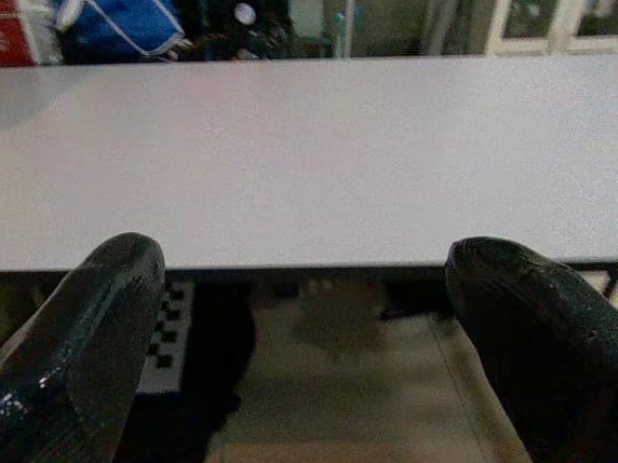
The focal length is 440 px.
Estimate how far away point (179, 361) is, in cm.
81.1
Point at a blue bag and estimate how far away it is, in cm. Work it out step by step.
Position in the image: (115, 13)
Endpoints: (56, 13), (174, 13)
Apparent size = 174 - 56 = 118 px
Real size ~ 24.6 cm
Depth = focal length * real size / apparent size = 440 * 24.6 / 118 = 91.7 cm
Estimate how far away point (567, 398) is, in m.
0.07
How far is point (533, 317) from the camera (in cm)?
7.2
